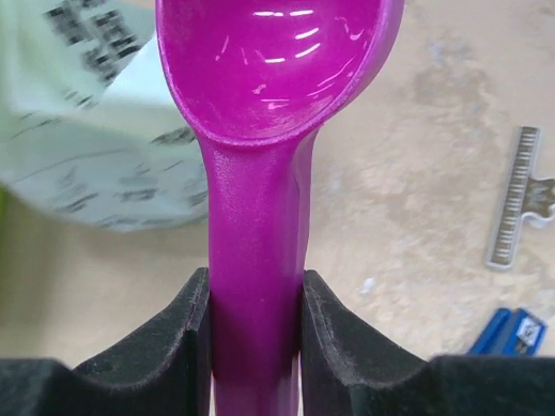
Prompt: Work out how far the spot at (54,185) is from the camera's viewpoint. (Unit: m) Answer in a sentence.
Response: The spot at (54,185) has a depth from the camera of 0.269 m.

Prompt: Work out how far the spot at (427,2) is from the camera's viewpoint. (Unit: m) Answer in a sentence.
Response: The spot at (427,2) has a depth from the camera of 0.509 m.

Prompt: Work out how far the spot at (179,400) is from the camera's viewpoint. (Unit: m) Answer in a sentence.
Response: The spot at (179,400) has a depth from the camera of 0.069 m.

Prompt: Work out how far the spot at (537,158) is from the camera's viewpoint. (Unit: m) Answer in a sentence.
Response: The spot at (537,158) has a depth from the camera of 0.456 m.

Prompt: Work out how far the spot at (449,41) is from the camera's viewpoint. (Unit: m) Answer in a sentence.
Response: The spot at (449,41) has a depth from the camera of 0.495 m.

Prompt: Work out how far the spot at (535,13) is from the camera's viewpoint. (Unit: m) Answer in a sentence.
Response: The spot at (535,13) has a depth from the camera of 0.515 m.

